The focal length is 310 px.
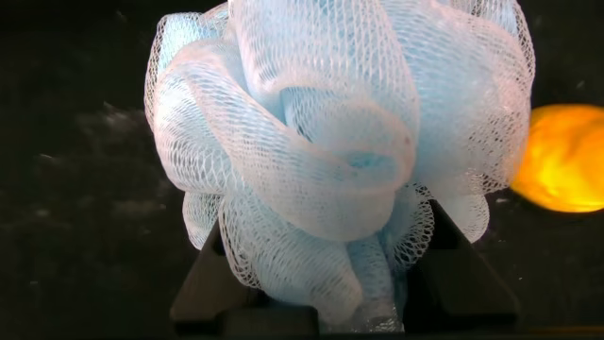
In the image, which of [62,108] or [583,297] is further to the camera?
[583,297]

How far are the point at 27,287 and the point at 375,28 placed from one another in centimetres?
22.7

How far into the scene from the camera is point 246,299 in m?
0.069

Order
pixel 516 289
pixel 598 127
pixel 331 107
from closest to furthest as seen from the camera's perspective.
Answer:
pixel 331 107, pixel 598 127, pixel 516 289

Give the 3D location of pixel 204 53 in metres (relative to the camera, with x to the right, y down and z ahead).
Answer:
(-0.021, -0.027, 0.070)

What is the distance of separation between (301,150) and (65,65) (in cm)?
17.8

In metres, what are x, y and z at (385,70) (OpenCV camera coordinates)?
(0.019, -0.020, 0.063)

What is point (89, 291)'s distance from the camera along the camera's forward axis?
0.181 m

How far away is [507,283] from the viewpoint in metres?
0.232

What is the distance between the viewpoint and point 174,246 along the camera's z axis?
189 mm

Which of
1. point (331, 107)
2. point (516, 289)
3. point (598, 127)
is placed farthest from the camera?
point (516, 289)

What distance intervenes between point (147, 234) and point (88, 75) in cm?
9.9

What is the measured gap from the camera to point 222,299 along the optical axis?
68mm

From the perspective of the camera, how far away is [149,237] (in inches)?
7.31

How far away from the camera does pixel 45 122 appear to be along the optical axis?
0.562 ft

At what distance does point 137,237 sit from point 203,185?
13.6 cm

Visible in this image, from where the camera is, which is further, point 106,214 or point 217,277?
point 106,214

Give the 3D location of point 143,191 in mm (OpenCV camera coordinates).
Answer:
(-92, 14, 183)

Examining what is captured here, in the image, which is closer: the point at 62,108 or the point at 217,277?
the point at 217,277

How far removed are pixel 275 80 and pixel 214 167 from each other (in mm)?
25

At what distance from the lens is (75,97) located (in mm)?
173

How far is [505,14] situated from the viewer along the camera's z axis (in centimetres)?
7.8
